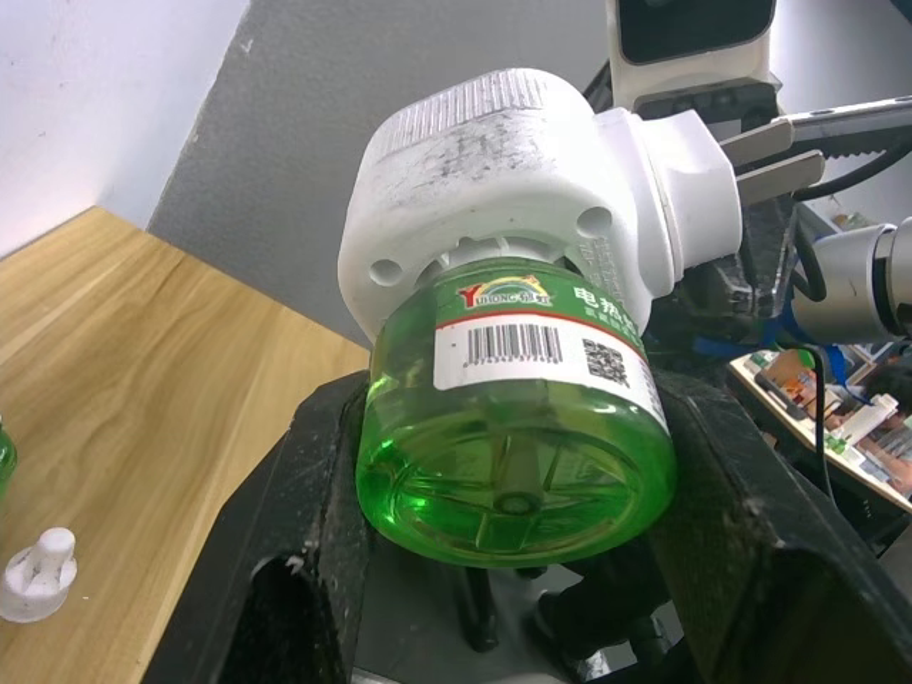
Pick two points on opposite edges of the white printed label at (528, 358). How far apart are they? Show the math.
Physical size ≈ 2.8 cm
Opposite edges: (434, 342), (652, 380)
Size in pixels = √((652 − 434)² + (380 − 342)²) = 221 px
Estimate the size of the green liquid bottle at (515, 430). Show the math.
Physical size ≈ 4.5 cm
Opposite edges: (515, 258), (515, 566)
Size in pixels = 566 − 258 = 308 px
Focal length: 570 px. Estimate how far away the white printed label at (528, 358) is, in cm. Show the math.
Depth = focal length × physical size ÷ size in pixels = 570 × 2.8 ÷ 221 = 7.2 cm
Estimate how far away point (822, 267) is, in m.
0.30
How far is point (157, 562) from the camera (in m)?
0.29
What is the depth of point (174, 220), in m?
0.74
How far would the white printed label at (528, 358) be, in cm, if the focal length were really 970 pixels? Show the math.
Depth = focal length × physical size ÷ size in pixels = 970 × 2.8 ÷ 221 = 12.3 cm
